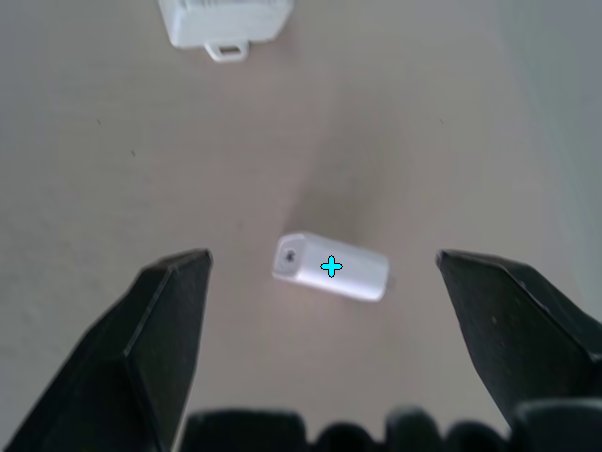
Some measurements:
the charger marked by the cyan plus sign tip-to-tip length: 2.4in.
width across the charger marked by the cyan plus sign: 1.0in.
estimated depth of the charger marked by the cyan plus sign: 7.2in.
